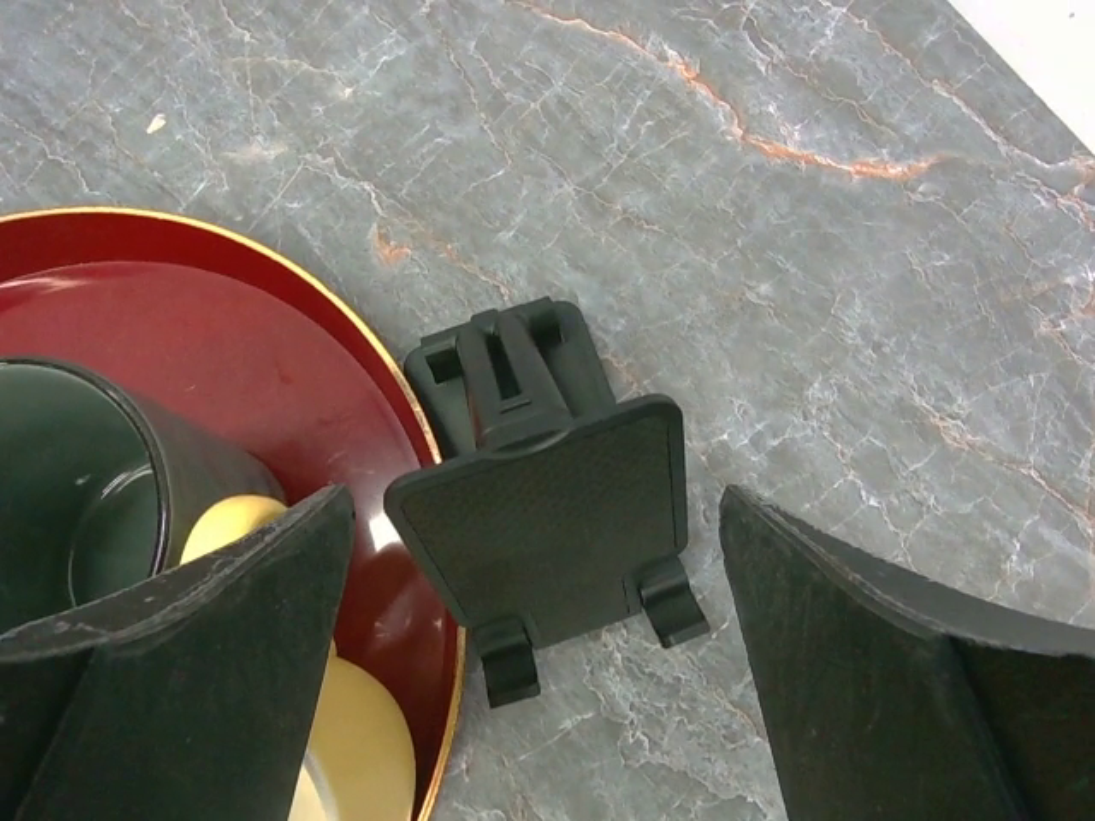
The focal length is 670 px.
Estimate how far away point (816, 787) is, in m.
0.099
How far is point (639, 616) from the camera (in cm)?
23.1
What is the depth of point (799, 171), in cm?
27.2
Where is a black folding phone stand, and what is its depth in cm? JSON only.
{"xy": [544, 529], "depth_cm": 16.5}
